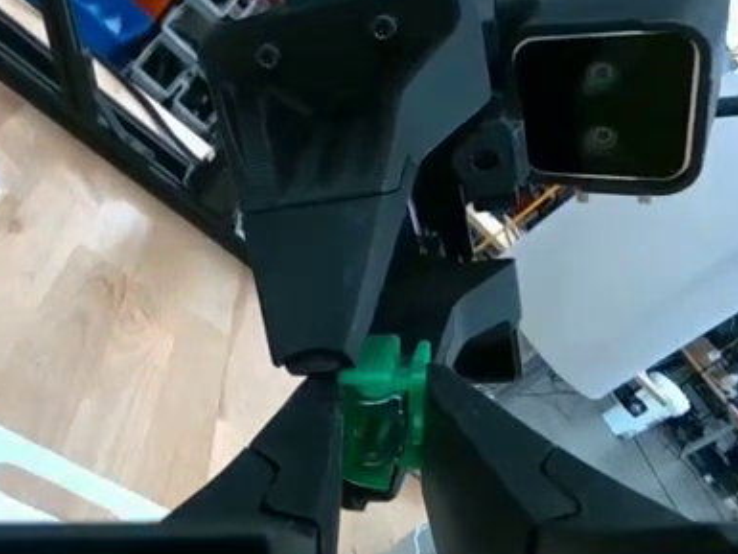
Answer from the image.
Operator: in the picture how much farther away the point at (71, 8) is than the point at (252, 200)
Tell me briefly.
Robot: by 38.4 centimetres
Operator: Distance of the point at (650, 179) from the lens? Tell me briefly.
Robot: 17.3 centimetres.
Operator: Of the two, the point at (129, 457) and the point at (597, 474), which is closest to the camera? Answer in a sentence.
Robot: The point at (597, 474) is in front.
Operator: What distance is the point at (294, 445) from the camera at? Answer in a sentence.
Robot: It's 7.4 centimetres away.
Operator: Check: the point at (140, 20) nearer than 380 centimetres to camera?
Robot: yep
Operator: If I drew a straight line from the point at (650, 179) to the point at (597, 474), how long would it be? Tell me briefly.
Robot: About 12.4 centimetres.
